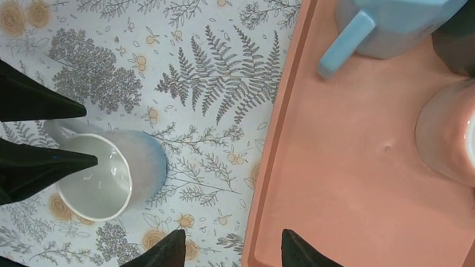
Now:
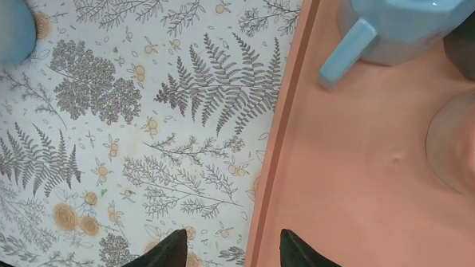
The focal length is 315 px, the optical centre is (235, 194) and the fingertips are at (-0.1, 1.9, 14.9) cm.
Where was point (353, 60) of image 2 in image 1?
[351, 52]
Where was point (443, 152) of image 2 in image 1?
[432, 139]
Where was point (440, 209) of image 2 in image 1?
[427, 194]
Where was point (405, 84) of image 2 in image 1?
[397, 76]
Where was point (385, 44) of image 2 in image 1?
[383, 35]
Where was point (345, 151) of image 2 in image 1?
[340, 140]
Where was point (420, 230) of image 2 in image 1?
[408, 214]
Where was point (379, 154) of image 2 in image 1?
[372, 142]
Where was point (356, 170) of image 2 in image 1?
[350, 158]
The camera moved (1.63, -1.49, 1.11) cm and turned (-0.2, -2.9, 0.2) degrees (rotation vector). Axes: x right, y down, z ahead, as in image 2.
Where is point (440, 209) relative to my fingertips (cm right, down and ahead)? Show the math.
In image 1: (427, 194)
Lens distortion: small
Without the rotation = (427, 194) rotated by (0.2, 2.9, -0.2) degrees = (450, 192)
Disparity in y = 192 - 209 = -17 px
Pixels from centre = 192 - 194 = -2 px
Depth = (focal length * move down - pixels from centre * move ahead) / disparity = (315 * (-1.49) - (-2) * 1.11) / (-17) = (-469.35 - (-2.22)) / (-17) = -467.13 / (-17) = 27.5 cm
Right of the camera ~ 18.1 cm
Down from the camera ~ 1.3 cm
Offset = (right, down, depth) - fingertips = (18.1, 1.3, 27.5) - (-0.1, 1.9, 14.9) = (18.2, -0.6, 12.6) cm
Between the fingers? no
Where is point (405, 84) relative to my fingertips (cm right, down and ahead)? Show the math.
In image 1: (397, 76)
Lens distortion: small, but there's too little parallax to triangulate reliably
Depth ~ 26.5 cm
Right of the camera ~ 14.5 cm
Down from the camera ~ -9.4 cm
Offset = (right, down, depth) - fingertips = (14.5, -9.4, 26.5) - (-0.1, 1.9, 14.9) = (14.6, -11.3, 11.6) cm
Between the fingers? no
